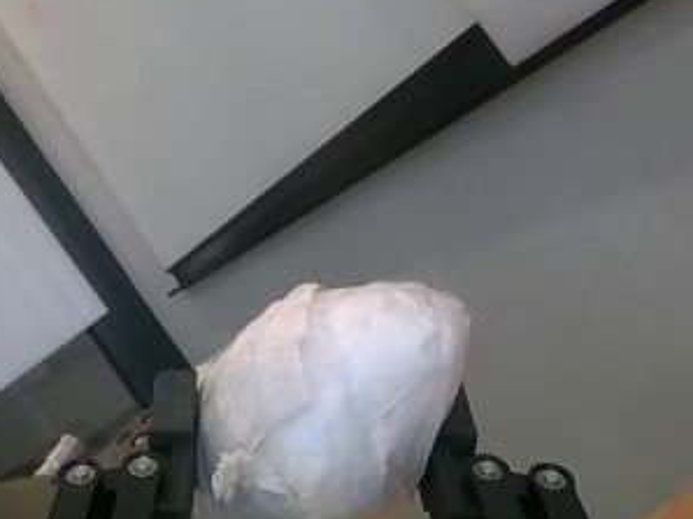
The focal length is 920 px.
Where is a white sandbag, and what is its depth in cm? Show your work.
Position in the image: (331, 392)
Edges: (201, 422), (435, 432)
Apparent span = √((435 − 201)² + (432 − 422)²) = 234 px
Physical span ≈ 4.0 cm
Depth = focal length × physical span / apparent span = 920 × 4.0 / 234 = 15.7 cm
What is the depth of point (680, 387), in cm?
78.0
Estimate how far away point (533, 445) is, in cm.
107.0
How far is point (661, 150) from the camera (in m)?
0.64
